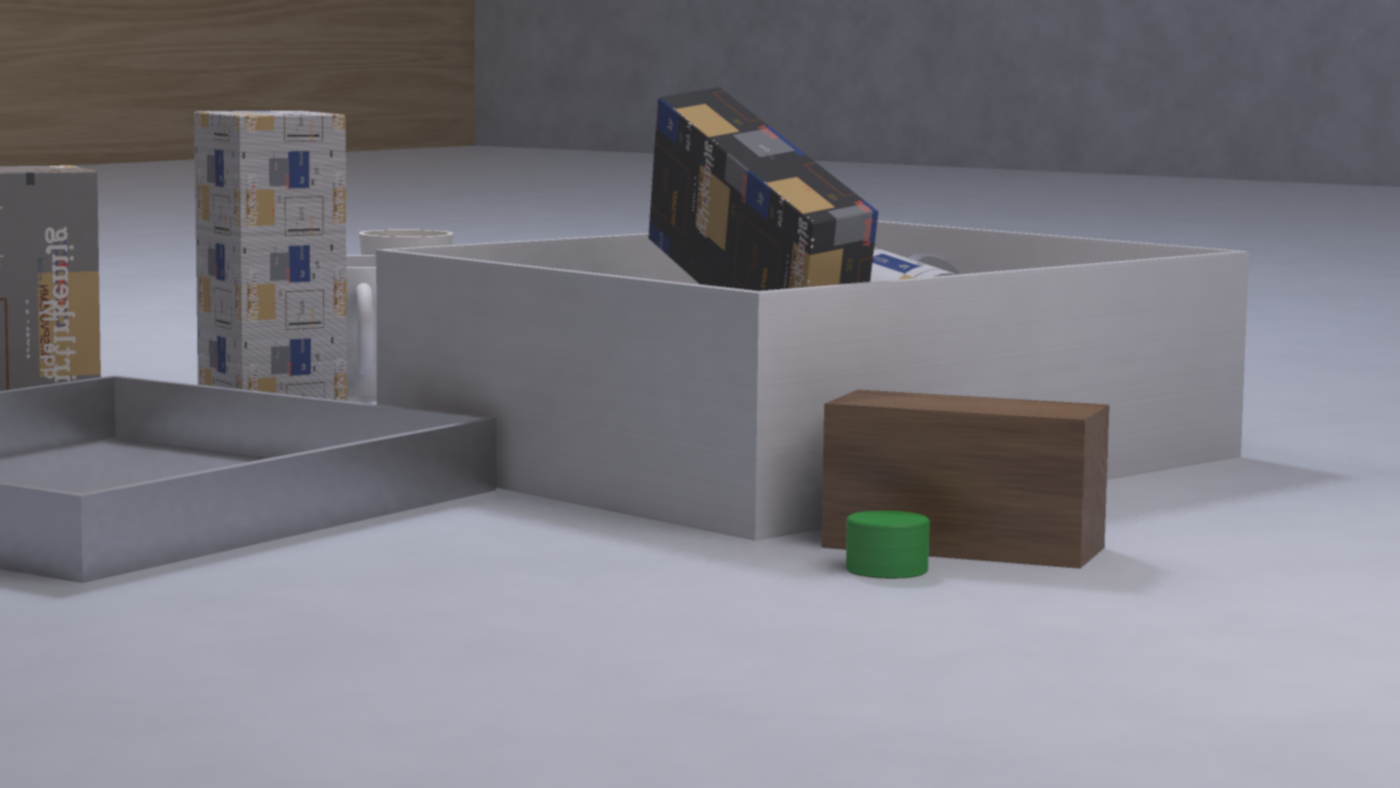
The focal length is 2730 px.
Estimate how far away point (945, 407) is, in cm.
128.0
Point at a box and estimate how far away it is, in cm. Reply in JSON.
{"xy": [271, 251], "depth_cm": 167.0}
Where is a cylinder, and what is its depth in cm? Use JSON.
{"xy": [887, 544], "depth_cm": 122.4}
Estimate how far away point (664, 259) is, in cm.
165.7
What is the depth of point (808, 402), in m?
1.329
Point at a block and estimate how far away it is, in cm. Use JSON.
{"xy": [971, 473], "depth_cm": 126.7}
